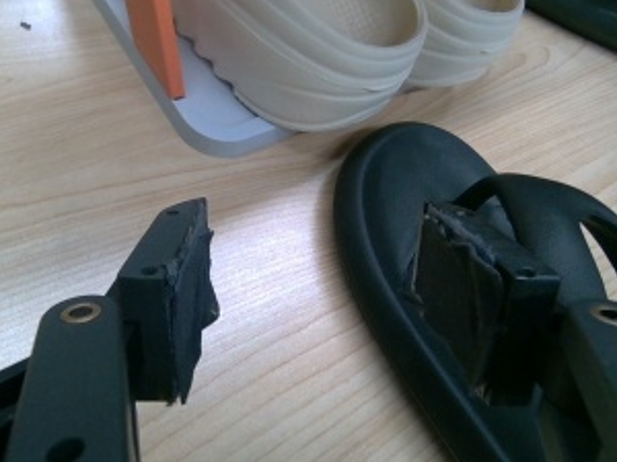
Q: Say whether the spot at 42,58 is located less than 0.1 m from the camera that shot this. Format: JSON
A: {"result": false}
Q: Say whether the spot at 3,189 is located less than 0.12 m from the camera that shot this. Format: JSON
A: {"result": false}
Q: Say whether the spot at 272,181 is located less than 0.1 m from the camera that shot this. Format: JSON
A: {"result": false}
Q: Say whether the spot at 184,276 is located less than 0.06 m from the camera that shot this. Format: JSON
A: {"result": false}
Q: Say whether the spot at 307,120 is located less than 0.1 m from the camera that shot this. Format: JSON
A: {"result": false}
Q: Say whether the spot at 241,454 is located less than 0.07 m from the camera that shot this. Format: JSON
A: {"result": false}
